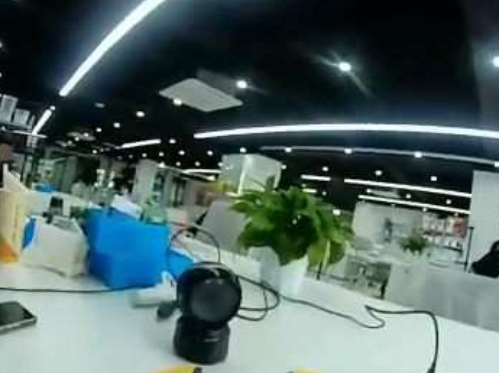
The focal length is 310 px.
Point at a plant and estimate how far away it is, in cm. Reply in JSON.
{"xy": [292, 223], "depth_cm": 81.3}
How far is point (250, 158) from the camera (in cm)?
489.9
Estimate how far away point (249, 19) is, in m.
2.535
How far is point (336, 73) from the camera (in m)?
3.143
